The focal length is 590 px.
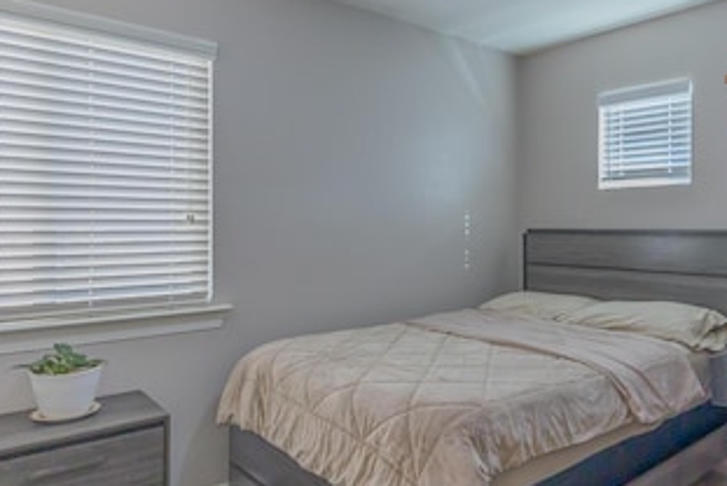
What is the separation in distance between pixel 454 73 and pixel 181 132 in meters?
1.78

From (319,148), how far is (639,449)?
2.13m

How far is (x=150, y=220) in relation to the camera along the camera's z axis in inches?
111

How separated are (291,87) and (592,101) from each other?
1.90 meters

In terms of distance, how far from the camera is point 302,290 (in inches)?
126

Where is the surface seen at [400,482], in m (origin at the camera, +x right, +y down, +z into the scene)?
(0.12, 0.69, 1.71)

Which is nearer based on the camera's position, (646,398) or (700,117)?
(646,398)

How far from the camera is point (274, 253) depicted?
312cm

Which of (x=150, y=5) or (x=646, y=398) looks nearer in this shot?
(x=646, y=398)

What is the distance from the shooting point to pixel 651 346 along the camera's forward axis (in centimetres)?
241

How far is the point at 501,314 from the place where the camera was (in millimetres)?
3425

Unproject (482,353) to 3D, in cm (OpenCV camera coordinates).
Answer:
(51, 46, 242)

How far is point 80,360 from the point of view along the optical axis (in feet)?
7.85

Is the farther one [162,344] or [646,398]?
[162,344]

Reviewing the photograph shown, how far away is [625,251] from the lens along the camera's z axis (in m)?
3.24

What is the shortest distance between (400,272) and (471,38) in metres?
1.61

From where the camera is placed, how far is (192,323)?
2.89 m

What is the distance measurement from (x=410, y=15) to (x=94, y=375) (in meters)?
2.43

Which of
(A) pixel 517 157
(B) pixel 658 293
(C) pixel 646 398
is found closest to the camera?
(C) pixel 646 398

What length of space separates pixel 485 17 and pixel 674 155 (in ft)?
4.50

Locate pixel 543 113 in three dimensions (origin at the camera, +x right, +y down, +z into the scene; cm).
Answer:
(128, -91, 398)

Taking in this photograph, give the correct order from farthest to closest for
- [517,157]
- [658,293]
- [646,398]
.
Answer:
[517,157], [658,293], [646,398]

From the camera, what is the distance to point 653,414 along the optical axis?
213 centimetres
